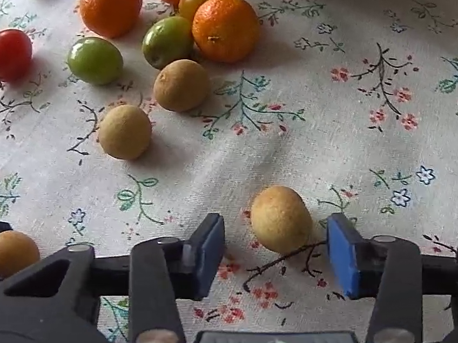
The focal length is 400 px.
<question>How wide do my fingers need to spread to hold the brown fruit at <180, 87>, in m? Round it.</question>
<answer>approximately 0.03 m</answer>
<question>From the camera, how far is the small orange fruit at <225, 29>, in m? Round it.</question>
<answer>approximately 0.21 m</answer>
